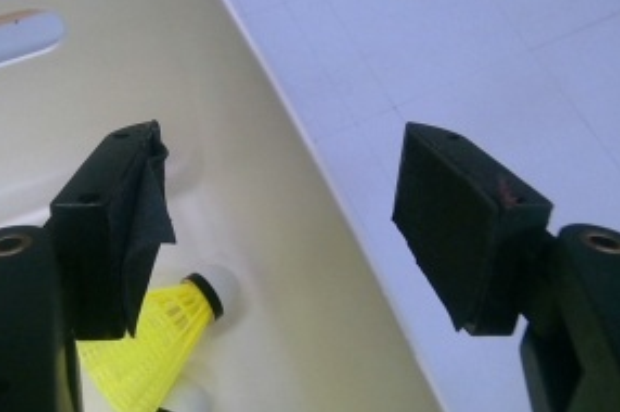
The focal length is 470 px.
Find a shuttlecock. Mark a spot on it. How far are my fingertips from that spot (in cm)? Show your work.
Where the fingertips would meet: at (279, 168), depth ≈ 10.8 cm
Shuttlecock: at (131, 365), depth ≈ 20.6 cm
Forward = object depth − fingertip depth = 20.6 − 10.8 = 9.8 cm
Right of the fingertips ≈ -6.1 cm
Down from the fingertips ≈ 8.2 cm
Distance = √(forward² + right² + down²) = √(9.8² + (-6.1)² + 8.2²) = 14.2 cm
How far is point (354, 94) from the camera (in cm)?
31.0
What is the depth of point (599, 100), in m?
0.331
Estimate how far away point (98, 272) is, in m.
0.080
